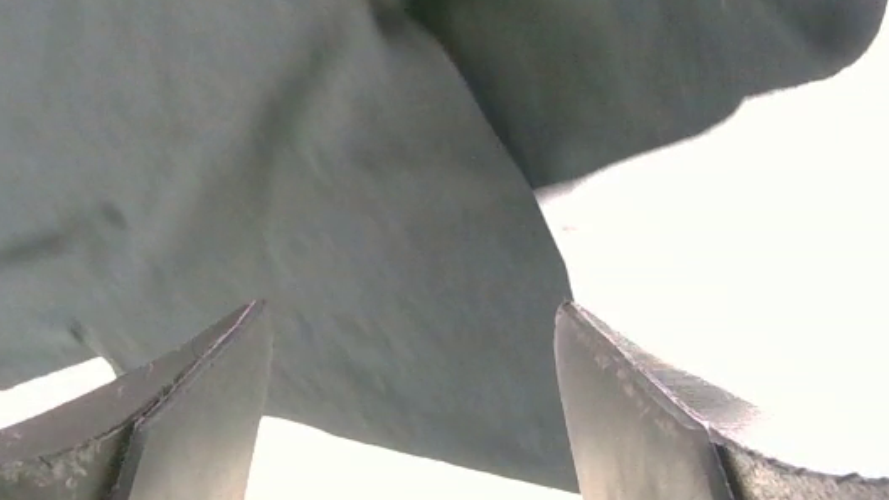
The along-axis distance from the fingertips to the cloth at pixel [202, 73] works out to 10.2 centimeters.
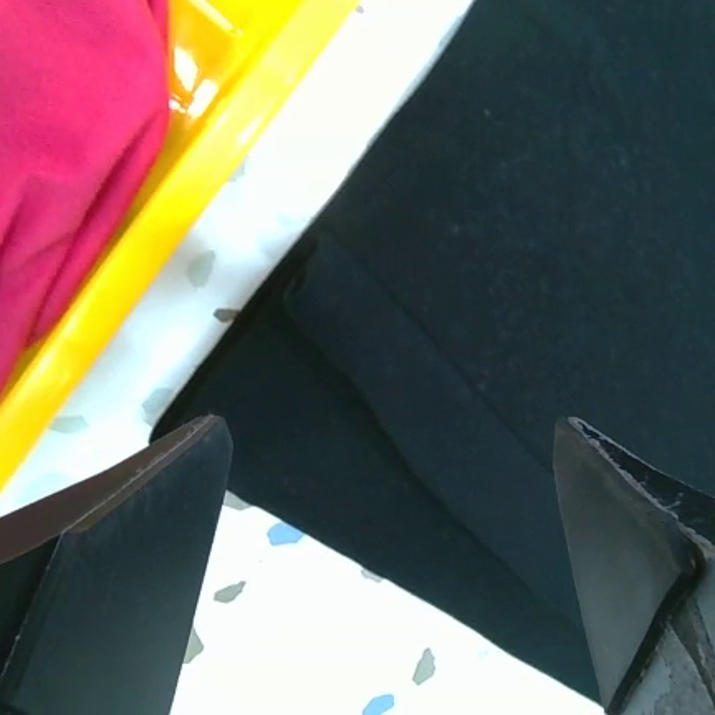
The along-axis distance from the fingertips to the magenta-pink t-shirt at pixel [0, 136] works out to 5.3 centimeters.
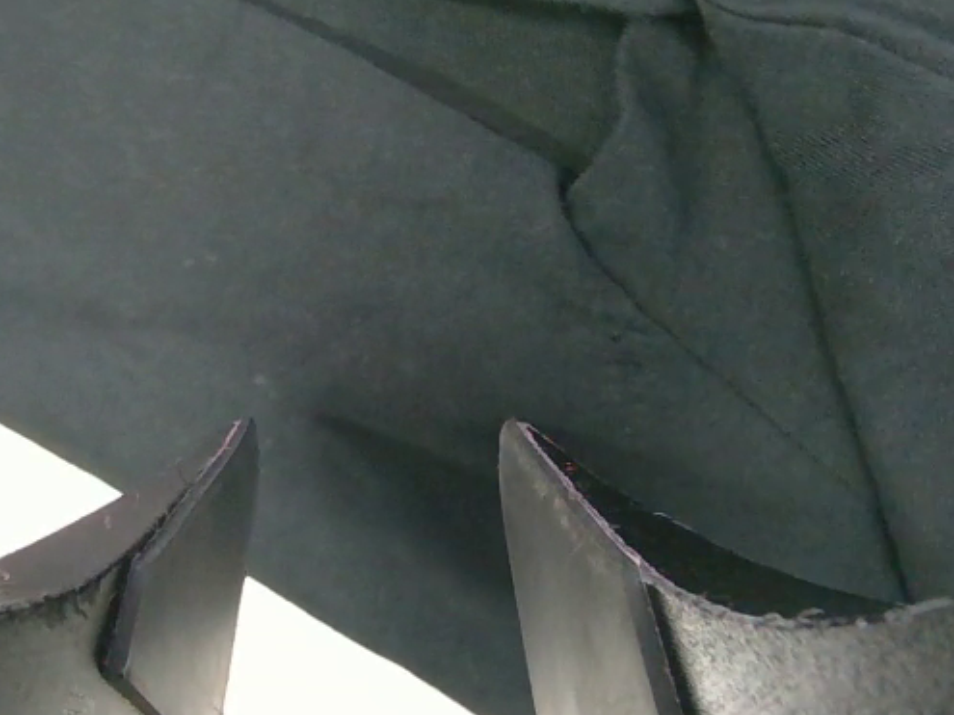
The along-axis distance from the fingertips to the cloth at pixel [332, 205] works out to 3.9 centimeters.
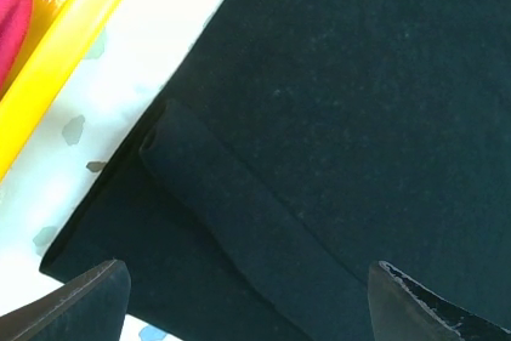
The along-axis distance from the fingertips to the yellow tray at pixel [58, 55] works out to 4.3 centimeters.
